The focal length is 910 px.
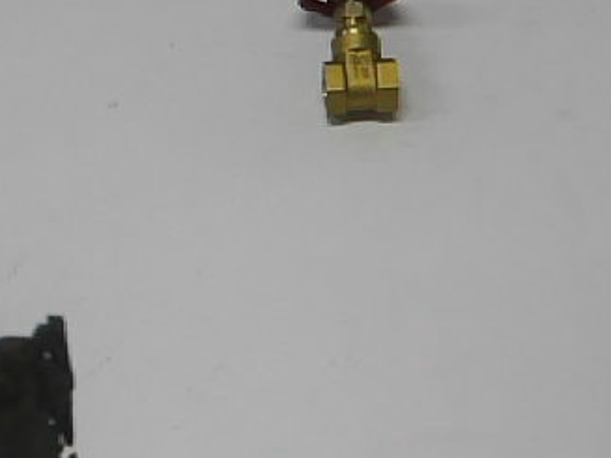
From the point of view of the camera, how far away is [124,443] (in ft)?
1.174

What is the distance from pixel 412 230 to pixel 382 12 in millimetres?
129

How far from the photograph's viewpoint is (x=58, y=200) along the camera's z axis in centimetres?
41.0

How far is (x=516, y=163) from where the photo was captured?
41.9 cm

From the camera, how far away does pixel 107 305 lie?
38.6 cm

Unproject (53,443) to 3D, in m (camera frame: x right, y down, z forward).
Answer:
(-0.026, 0.023, 0.101)

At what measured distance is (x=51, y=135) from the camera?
42.7cm

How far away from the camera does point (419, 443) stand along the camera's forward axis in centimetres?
35.6

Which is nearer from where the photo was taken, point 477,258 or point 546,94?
point 477,258

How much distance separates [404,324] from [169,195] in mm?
119

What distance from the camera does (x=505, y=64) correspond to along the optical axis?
44.8 cm

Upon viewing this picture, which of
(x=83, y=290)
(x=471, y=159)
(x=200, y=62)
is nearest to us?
(x=83, y=290)

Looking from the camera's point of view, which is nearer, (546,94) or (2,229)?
(2,229)

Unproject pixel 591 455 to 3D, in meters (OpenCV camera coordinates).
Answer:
(0.110, 0.087, 0.352)

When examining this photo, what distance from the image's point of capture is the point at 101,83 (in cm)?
44.2

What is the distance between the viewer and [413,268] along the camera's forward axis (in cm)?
39.3

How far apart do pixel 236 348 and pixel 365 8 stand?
176mm

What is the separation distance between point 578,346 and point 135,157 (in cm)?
21.1

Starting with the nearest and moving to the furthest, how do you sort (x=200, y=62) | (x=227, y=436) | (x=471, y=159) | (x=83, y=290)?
1. (x=227, y=436)
2. (x=83, y=290)
3. (x=471, y=159)
4. (x=200, y=62)

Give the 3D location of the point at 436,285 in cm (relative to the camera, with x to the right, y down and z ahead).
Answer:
(5.6, 2.4, 38.9)

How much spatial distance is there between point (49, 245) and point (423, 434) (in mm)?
175

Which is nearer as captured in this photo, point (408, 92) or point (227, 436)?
point (227, 436)

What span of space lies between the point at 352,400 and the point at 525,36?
0.695 feet
